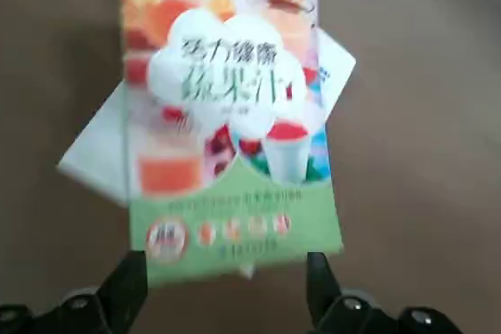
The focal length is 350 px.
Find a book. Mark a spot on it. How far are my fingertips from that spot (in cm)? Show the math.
Where the fingertips would meet: at (228, 262), depth ≈ 15.6 cm
Book: at (229, 167), depth ≈ 28.1 cm
Forward = object depth − fingertip depth = 28.1 − 15.6 = 12.5 cm
Right of the fingertips ≈ -0.6 cm
Down from the fingertips ≈ -3.6 cm
Distance = √(forward² + right² + down²) = √(12.5² + (-0.6)² + (-3.6)²) = 13.0 cm
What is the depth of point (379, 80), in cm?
44.0
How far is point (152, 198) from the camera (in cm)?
25.5
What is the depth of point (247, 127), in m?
0.293
